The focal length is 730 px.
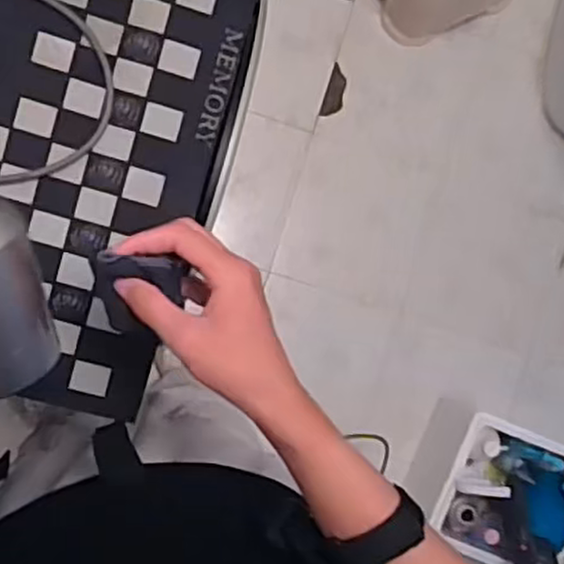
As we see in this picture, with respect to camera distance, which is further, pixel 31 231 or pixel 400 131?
pixel 400 131

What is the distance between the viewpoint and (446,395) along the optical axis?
1.647 meters

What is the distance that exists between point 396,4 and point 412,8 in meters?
0.036

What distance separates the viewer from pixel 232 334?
0.422 meters

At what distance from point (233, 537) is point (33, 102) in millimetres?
409

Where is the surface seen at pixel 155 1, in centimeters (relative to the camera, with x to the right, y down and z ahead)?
(-11.5, -25.0, 65.9)

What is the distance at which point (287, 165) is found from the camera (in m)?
1.604

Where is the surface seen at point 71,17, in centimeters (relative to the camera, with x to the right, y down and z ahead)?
(-18.6, -23.2, 64.2)

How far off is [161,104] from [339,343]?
1071 millimetres

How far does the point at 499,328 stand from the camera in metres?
1.675

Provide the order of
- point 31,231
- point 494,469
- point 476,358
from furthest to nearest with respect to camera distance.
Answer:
point 476,358, point 494,469, point 31,231

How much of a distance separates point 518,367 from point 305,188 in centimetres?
63.5

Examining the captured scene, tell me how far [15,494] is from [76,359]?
172 millimetres

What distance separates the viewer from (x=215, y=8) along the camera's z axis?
0.666 metres

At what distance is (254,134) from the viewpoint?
158.1cm

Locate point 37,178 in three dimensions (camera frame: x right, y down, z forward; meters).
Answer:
(-0.217, -0.091, 0.635)

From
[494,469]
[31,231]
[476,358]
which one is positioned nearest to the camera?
[31,231]

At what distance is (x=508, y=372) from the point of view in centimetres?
169.6

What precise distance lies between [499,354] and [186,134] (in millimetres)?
1208

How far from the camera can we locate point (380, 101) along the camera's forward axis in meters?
1.653

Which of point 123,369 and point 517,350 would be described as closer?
point 123,369

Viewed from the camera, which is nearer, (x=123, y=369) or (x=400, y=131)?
(x=123, y=369)

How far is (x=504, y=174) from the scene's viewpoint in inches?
67.71
